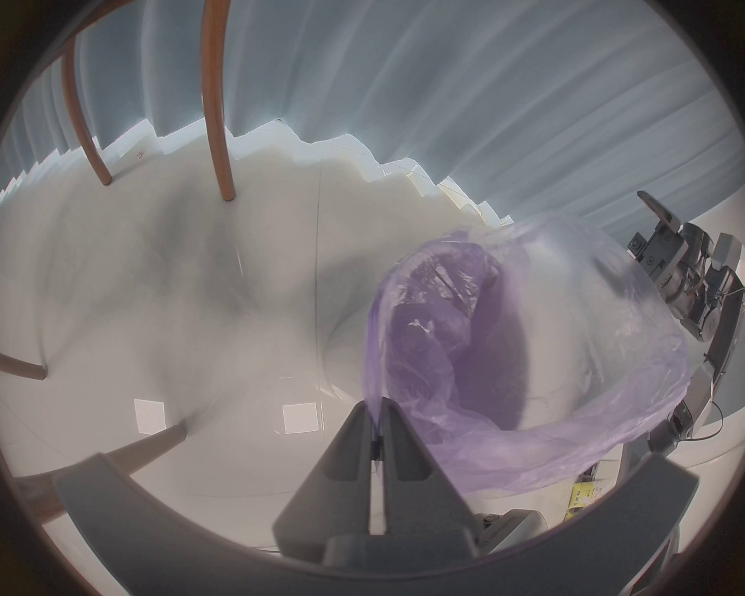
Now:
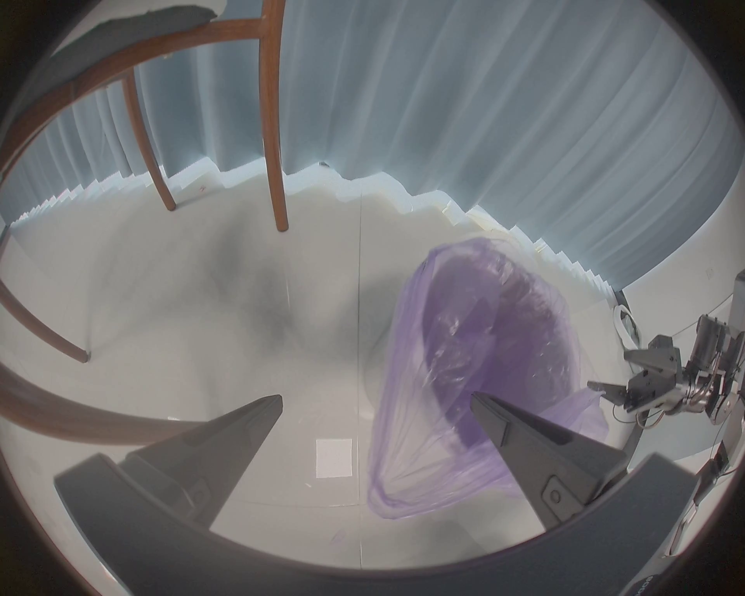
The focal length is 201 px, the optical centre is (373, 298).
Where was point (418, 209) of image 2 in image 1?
[385, 177]
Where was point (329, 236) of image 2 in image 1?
[285, 206]
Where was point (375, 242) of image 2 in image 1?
[335, 213]
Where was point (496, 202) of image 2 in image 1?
[468, 176]
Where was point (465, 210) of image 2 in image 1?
[435, 181]
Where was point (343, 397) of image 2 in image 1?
[304, 383]
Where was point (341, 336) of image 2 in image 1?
[298, 319]
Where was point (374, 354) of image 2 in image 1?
[334, 336]
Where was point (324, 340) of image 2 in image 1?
[281, 324]
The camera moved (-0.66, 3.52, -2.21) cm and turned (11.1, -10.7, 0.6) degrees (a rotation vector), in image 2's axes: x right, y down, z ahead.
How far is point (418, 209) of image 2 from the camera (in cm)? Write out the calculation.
In image 1: (385, 177)
Lens distortion: too large to triangulate
Depth by eye ≈ 61.3 cm
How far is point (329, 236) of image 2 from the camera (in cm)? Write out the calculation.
In image 1: (285, 206)
Lens distortion: too large to triangulate
Depth by eye ≈ 46.3 cm
